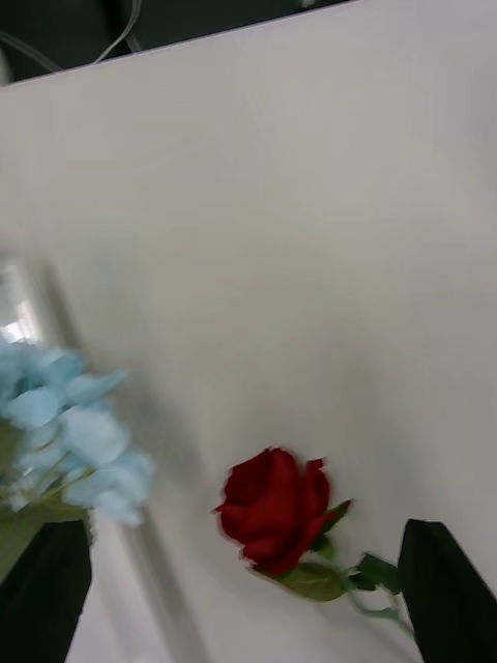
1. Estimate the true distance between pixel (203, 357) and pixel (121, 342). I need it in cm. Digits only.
7
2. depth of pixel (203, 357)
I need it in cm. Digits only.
33
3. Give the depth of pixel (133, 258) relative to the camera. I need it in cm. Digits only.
34
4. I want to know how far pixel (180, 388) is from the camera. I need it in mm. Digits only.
326
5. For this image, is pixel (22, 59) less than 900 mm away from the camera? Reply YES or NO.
NO
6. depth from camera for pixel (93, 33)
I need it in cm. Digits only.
123
